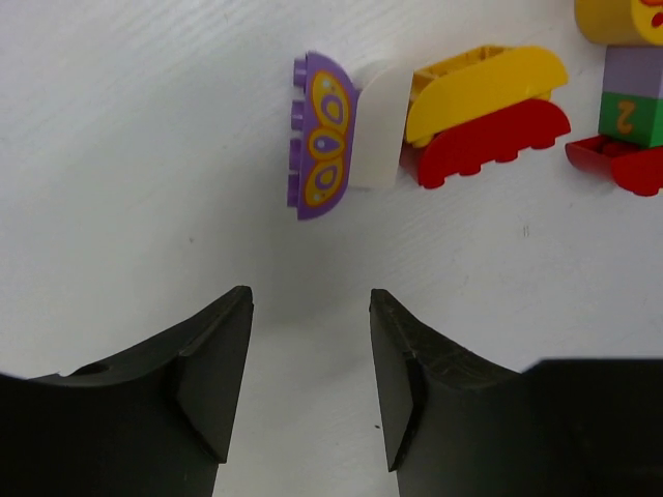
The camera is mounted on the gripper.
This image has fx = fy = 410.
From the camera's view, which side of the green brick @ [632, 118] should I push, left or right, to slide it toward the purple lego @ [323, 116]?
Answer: Right
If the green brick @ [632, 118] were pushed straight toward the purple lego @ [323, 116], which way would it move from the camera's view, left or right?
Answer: Left
